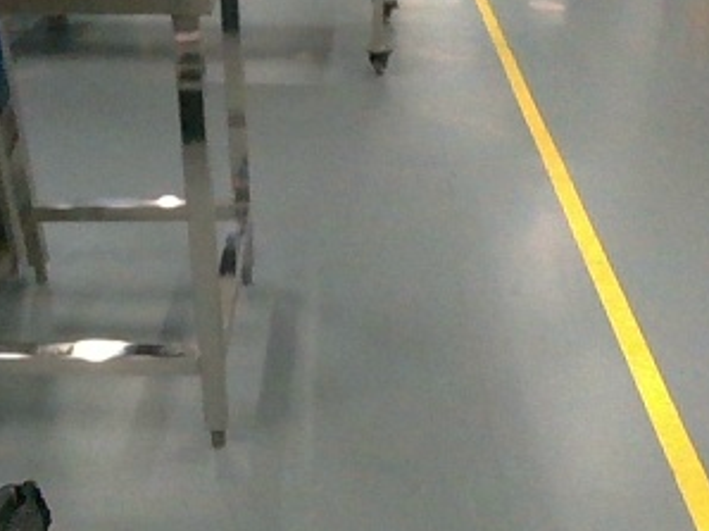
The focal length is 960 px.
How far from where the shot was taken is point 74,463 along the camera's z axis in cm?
160.1

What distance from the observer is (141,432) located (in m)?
1.68

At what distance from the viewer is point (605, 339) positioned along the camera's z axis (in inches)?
78.17

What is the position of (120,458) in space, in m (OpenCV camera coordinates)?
(-0.401, 0.331, 1.616)

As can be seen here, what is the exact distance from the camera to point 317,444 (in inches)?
65.29

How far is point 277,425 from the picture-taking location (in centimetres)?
170.5

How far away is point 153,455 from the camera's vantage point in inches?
63.92

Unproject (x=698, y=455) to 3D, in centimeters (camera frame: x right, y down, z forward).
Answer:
(59.7, 33.3, 165.6)

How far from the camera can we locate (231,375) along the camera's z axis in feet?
6.05

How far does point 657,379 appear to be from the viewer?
185.7cm

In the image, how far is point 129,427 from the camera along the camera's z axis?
1.69 meters
